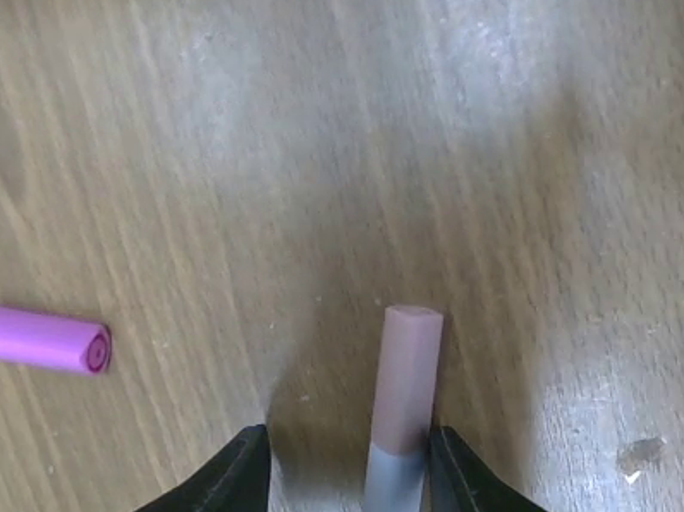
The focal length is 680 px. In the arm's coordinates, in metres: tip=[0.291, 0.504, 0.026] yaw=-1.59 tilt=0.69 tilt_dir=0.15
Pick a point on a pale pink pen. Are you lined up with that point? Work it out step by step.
Pale pink pen: pixel (408, 356)
Where the gripper would land if lowered straight down: (353, 432)
Error right in the image ≈ 0.013 m
Error up in the image ≈ 0.018 m
Image right, in the arm's axes = (cos(yaw), sin(yaw)) = (cos(-1.59), sin(-1.59)) = (-0.019, -1.000)
Image up, in the arm's axes = (-sin(yaw), cos(yaw)) = (1.000, -0.019)
Move = error right × image right + error up × image up = 0.013 × (-0.019, -1.000) + 0.018 × (1.000, -0.019) = (0.018, -0.013) m
Goal = tip + move = (0.291, 0.504) + (0.018, -0.013) = (0.309, 0.491) m
Distance to move = √(0.018² + (-0.013)²) = 0.022 m
Lined up (within 0.02 m)? 0.022 ≥ 0.02, so no
